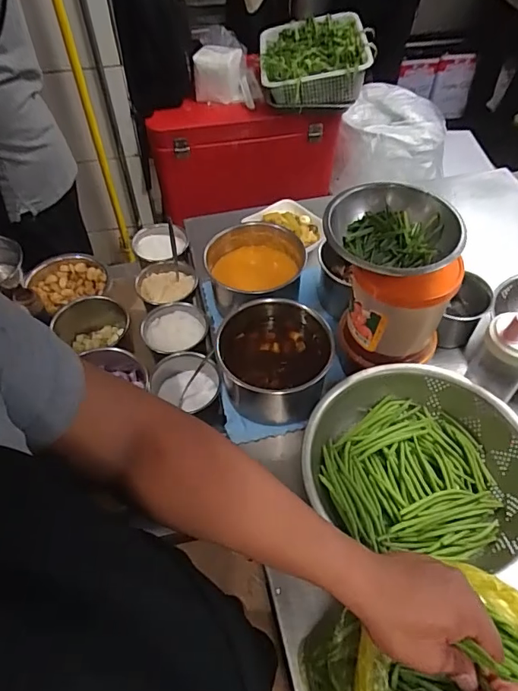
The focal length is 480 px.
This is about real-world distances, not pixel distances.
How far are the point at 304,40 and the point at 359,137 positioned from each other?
1.254 feet

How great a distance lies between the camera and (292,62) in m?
1.633

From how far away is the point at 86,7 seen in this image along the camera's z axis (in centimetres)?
132.7

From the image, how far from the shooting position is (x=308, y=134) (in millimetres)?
1678

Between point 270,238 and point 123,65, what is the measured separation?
3.298ft

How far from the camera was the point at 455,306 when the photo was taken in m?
0.852

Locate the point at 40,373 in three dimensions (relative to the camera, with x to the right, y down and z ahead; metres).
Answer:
(-0.137, 0.017, 0.303)

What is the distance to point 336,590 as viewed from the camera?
0.416 meters

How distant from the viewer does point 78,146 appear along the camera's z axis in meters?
1.598

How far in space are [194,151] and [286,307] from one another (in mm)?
1116

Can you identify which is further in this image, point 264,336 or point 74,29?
point 74,29

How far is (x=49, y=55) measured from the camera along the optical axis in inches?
54.07

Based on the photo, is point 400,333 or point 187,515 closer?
point 187,515

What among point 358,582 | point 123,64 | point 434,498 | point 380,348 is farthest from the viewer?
point 123,64

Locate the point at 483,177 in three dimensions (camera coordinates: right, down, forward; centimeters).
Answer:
(54.1, -40.6, 116.7)

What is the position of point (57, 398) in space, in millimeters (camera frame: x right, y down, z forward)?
(-131, 34, 314)

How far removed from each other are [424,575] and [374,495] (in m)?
0.228

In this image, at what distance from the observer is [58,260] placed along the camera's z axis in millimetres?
1000

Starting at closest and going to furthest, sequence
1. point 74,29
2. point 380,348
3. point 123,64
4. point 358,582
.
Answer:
1. point 358,582
2. point 380,348
3. point 74,29
4. point 123,64

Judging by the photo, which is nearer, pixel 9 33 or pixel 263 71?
pixel 9 33

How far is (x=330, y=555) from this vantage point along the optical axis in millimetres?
420

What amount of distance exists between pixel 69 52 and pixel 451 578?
156.3 centimetres

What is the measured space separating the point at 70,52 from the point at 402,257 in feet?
4.093
